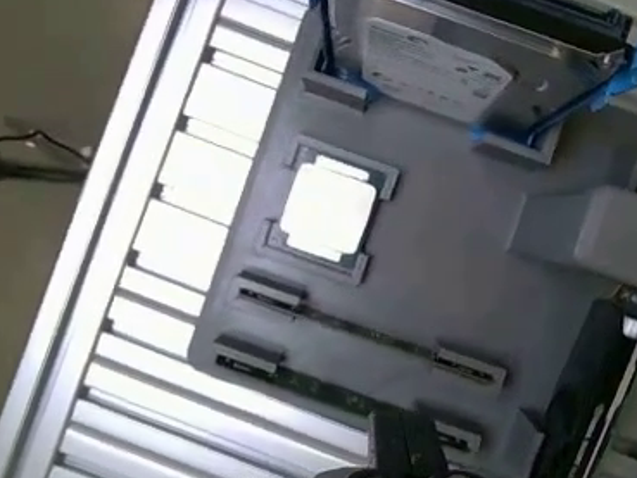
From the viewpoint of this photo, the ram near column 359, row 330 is 14 in away.
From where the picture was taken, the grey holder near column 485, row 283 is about 14 in away.
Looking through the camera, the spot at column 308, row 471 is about 15 in away.
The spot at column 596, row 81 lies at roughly 9 in from the camera.
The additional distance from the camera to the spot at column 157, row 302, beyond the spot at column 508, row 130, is 2 in.
